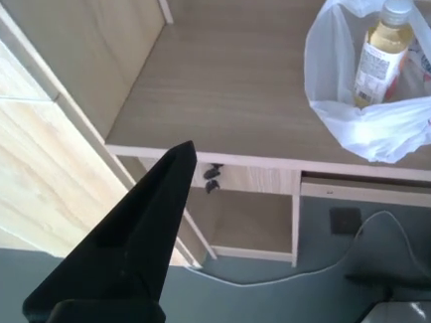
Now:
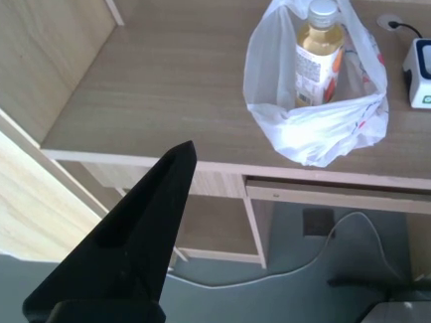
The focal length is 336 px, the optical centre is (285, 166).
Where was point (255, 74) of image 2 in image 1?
[314, 71]
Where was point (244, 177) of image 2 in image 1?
[302, 173]
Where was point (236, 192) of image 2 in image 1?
[291, 188]
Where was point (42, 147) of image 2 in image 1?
[106, 143]
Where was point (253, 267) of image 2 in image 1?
[283, 266]
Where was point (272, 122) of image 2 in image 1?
[342, 119]
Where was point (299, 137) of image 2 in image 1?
[370, 134]
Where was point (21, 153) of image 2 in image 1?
[88, 148]
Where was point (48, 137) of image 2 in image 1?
[111, 133]
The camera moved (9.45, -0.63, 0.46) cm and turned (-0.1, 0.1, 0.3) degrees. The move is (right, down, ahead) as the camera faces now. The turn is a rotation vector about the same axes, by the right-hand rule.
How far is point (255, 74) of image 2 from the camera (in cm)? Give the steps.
In image 1: (314, 71)
Lens distortion: small
Corrected for the turn = (314, 71) rotated by (0.1, -0.1, -0.3) degrees = (313, 70)
Parallax in x = 313 - 255 = 58 px
Pixels from centre = 313 - 285 = 28 px
Depth = (focal length * move right - pixels from centre * move ahead) / parallax = (336 * 9.45 - 28 * 0.46) / 58 = (3175.2 - 12.88) / 58 = 3162.32 / 58 = 54.5 cm
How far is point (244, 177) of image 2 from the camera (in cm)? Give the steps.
In image 1: (302, 173)
Lens distortion: small
Corrected for the turn = (302, 173) rotated by (0.1, -0.1, -0.3) degrees = (301, 172)
Parallax in x = 301 - 244 = 57 px
Pixels from centre = 301 - 285 = 16 px
Depth = (focal length * move right - pixels from centre * move ahead) / parallax = (336 * 9.45 - 16 * 0.46) / 57 = (3175.2 - 7.36) / 57 = 3167.84 / 57 = 55.6 cm
